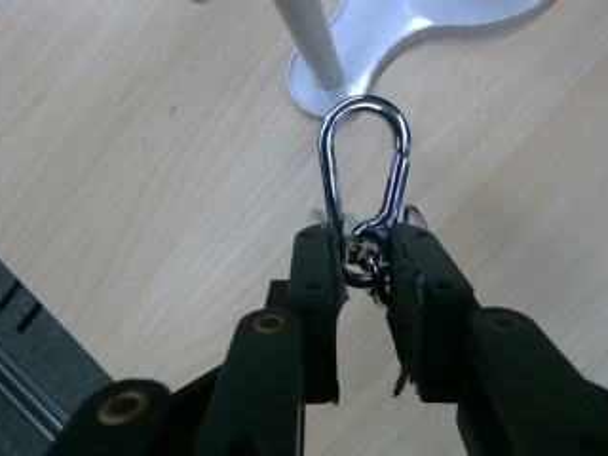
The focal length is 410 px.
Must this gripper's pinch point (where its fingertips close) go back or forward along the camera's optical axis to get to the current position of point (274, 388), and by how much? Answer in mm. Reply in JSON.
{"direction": "back", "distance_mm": 56}

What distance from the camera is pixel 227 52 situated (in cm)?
30.9

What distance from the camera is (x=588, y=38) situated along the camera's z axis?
26.1 cm

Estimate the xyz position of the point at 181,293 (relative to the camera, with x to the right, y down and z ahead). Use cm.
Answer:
(-9.3, 5.0, 32.0)

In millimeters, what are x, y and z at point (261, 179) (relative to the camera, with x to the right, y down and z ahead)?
(-31, -36, 306)

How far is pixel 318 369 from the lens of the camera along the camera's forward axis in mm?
78

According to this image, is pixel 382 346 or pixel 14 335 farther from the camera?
pixel 14 335

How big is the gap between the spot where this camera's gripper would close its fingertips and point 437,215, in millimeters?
187

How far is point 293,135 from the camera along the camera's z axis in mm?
301

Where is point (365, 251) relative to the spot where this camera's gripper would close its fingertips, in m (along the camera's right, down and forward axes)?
(0.000, -0.001, -0.006)

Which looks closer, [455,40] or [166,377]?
[455,40]

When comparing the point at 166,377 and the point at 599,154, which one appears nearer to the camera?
the point at 599,154

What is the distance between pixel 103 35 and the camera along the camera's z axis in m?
0.329

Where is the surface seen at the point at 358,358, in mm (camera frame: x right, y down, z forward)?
(39, 94, 295)

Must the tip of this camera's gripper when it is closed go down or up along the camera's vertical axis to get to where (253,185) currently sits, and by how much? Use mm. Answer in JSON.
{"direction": "up", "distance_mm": 39}

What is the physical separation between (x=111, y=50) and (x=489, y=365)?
358 mm

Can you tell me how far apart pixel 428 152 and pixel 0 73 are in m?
0.346

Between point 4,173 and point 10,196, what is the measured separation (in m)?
0.019

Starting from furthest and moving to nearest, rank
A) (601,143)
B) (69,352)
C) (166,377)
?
(69,352), (166,377), (601,143)

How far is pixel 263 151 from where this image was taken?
0.305 metres

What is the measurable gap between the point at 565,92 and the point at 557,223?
0.289 ft

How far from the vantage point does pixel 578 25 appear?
262 millimetres

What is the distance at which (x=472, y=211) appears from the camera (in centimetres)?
27.8

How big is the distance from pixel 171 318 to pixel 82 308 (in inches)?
2.99

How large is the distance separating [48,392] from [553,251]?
1.222 m

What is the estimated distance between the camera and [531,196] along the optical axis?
10.64 inches

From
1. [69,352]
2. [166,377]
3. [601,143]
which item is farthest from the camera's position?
[69,352]
